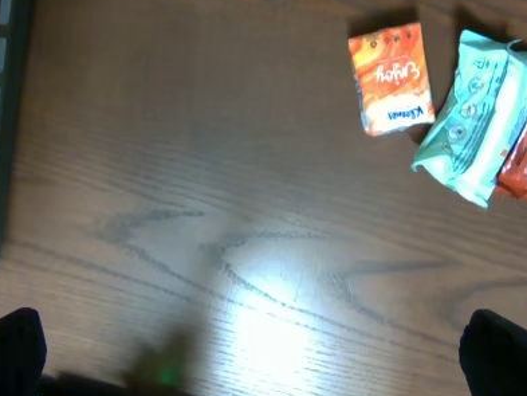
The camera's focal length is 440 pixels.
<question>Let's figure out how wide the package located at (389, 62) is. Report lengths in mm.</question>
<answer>I'd put it at 50 millimeters.</answer>
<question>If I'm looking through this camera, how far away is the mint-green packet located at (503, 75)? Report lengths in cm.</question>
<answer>That's 30.2 centimeters.</answer>
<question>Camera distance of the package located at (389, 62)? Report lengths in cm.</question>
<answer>Somewhere near 31.4 centimeters.</answer>
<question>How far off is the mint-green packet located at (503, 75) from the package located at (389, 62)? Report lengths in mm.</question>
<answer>The distance is about 78 millimeters.</answer>
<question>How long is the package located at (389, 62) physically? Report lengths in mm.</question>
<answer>I'd put the package located at (389, 62) at 73 millimeters.</answer>
